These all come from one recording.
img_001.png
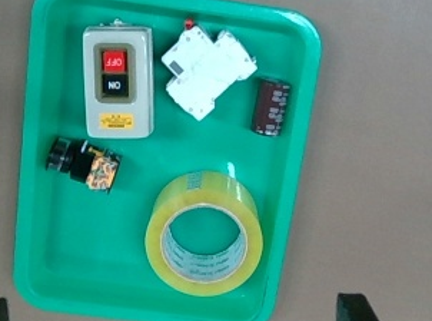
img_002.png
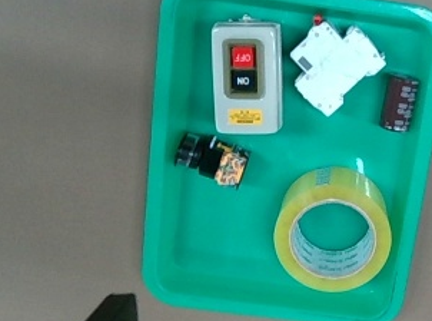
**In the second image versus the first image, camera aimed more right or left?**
left

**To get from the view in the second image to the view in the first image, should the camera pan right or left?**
right

